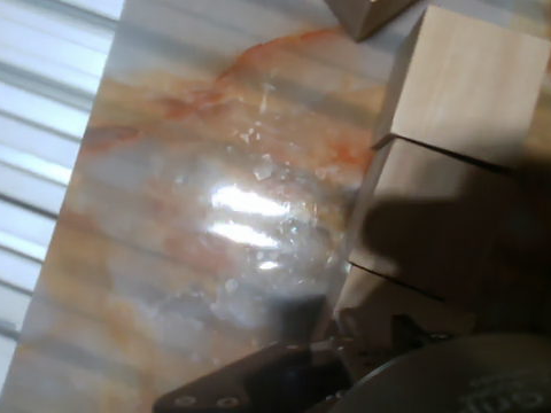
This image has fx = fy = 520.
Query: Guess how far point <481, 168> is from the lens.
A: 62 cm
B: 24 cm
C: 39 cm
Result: B
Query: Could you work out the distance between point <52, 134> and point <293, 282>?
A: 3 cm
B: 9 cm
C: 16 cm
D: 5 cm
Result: C
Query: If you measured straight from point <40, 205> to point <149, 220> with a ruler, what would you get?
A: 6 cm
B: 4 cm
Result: A
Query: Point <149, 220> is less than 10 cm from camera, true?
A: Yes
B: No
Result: B
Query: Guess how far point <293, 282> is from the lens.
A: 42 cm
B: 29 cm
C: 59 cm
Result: B
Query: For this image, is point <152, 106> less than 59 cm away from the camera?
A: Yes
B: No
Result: A
